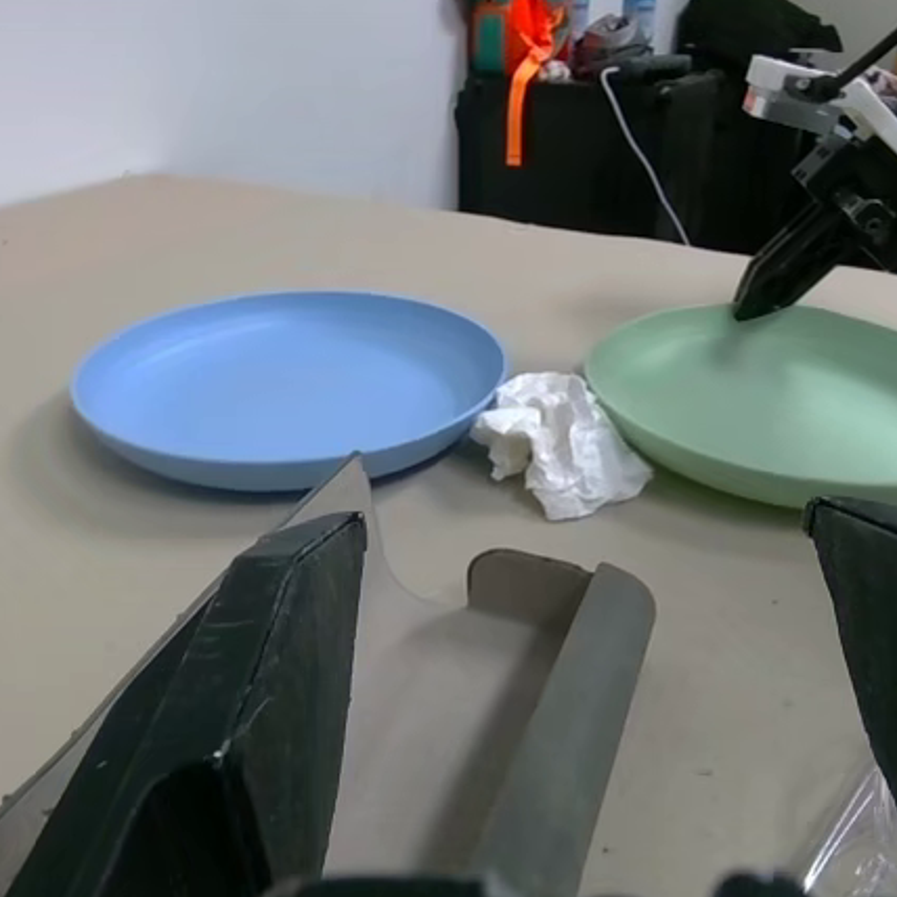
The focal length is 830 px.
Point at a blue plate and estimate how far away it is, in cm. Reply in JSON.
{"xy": [307, 369], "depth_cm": 39.3}
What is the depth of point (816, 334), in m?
0.422
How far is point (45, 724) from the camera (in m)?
0.206
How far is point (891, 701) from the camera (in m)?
0.082
